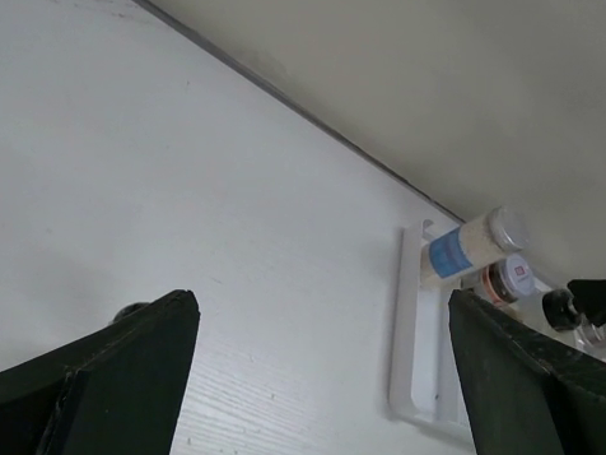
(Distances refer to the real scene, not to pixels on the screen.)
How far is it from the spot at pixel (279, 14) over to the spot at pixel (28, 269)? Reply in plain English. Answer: ~14.9 inches
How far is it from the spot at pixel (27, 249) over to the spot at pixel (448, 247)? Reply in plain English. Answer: ~17.4 inches
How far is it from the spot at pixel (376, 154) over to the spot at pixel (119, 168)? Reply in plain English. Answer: ~14.7 inches
